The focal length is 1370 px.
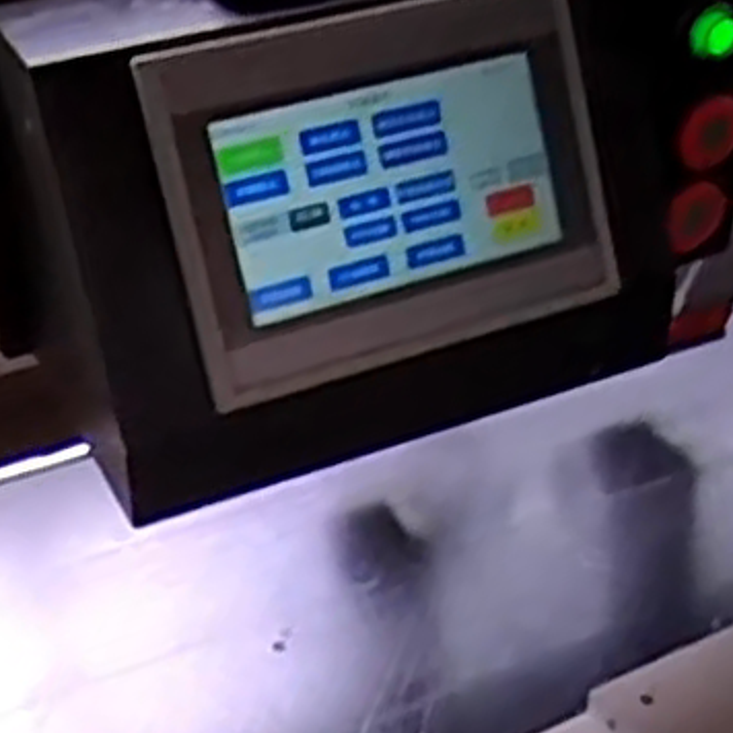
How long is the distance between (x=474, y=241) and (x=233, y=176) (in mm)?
123

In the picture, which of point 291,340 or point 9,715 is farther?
point 9,715

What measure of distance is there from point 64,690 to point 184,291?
421 mm

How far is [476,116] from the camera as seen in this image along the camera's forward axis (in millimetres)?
632

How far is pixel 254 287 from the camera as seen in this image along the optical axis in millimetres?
583

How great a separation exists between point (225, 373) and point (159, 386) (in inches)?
1.12

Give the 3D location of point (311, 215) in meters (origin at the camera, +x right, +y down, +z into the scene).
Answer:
(-0.024, -0.066, 0.593)

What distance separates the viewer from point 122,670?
909 mm

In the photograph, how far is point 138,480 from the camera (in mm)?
583

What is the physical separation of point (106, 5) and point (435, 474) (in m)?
0.598

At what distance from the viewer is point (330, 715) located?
0.887 meters

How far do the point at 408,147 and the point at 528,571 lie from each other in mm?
527

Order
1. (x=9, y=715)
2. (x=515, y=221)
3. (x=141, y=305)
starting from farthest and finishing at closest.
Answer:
(x=9, y=715), (x=515, y=221), (x=141, y=305)

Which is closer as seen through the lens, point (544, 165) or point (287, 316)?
point (287, 316)

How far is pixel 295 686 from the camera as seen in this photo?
2.990 ft

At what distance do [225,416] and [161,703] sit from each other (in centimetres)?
37.3

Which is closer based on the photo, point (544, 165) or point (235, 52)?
point (235, 52)

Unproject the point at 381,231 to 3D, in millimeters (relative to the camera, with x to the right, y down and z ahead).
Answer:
(7, -60, 609)

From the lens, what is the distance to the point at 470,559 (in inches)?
41.09

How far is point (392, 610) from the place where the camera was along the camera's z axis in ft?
3.192

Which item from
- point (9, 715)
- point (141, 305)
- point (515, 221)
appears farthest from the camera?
point (9, 715)

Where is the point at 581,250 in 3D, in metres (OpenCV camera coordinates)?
(0.101, -0.055, 0.654)

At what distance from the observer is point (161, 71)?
0.553 metres
